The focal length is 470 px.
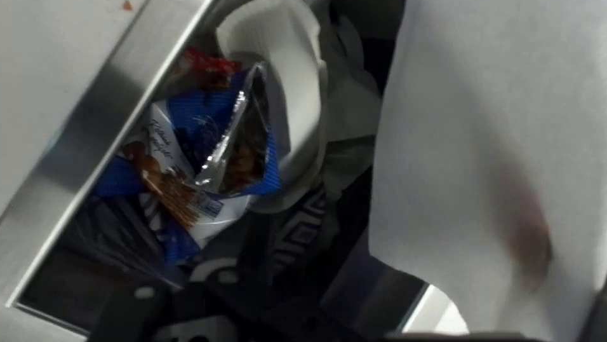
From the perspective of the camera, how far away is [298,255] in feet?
1.490

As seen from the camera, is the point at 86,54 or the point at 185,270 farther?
the point at 185,270

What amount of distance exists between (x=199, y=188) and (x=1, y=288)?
185 millimetres

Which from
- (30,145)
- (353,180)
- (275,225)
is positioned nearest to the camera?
(30,145)

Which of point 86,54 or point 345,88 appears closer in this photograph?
point 86,54

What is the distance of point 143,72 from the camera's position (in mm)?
167

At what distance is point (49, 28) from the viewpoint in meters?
0.156

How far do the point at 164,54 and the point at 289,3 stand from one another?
199mm

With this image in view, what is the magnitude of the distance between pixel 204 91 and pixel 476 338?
11.53 inches

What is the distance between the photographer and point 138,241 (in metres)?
0.379

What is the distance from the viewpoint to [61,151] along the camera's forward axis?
162mm

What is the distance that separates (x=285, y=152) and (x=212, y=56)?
0.090 metres

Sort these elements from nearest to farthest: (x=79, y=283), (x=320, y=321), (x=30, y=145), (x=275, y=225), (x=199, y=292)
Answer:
1. (x=320, y=321)
2. (x=199, y=292)
3. (x=30, y=145)
4. (x=79, y=283)
5. (x=275, y=225)

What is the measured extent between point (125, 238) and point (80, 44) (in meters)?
0.242

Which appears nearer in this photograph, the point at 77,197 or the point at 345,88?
the point at 77,197

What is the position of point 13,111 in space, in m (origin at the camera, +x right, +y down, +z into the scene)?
(-0.096, -0.020, 0.157)

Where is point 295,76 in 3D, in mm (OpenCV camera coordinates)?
(-6, -70, 347)

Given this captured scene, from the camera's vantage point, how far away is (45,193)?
163mm

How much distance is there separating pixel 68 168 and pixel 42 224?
22 mm

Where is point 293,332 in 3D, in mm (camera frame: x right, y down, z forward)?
(-2, 30, 87)

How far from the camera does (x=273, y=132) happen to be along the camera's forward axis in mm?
352

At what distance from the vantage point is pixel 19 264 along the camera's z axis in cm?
16.4

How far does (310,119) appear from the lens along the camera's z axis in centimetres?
36.0
